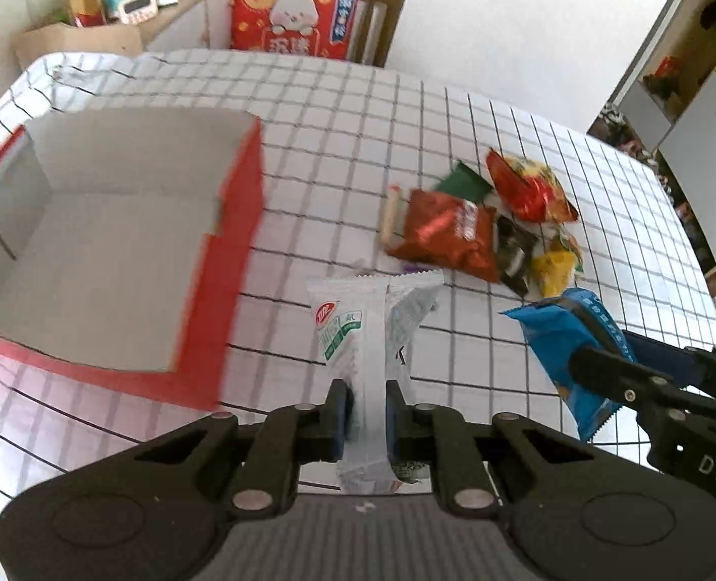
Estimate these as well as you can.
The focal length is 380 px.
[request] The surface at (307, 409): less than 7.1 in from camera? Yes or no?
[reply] Yes
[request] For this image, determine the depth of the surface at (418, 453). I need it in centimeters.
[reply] 9.1 cm
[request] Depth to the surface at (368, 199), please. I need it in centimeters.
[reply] 37.6 cm
